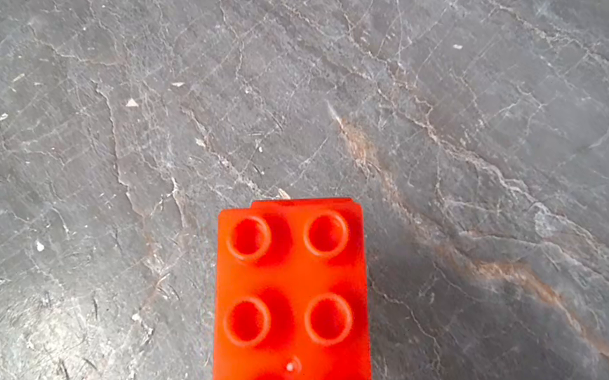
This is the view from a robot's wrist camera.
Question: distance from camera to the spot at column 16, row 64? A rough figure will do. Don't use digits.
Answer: twenty-four centimetres

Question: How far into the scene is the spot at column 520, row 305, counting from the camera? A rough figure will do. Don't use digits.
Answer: eighteen centimetres

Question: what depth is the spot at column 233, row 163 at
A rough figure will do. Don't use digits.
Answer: twenty-one centimetres

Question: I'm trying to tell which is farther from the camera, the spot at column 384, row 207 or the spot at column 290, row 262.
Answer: the spot at column 384, row 207

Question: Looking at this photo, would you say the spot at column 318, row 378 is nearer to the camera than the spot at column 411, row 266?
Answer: yes

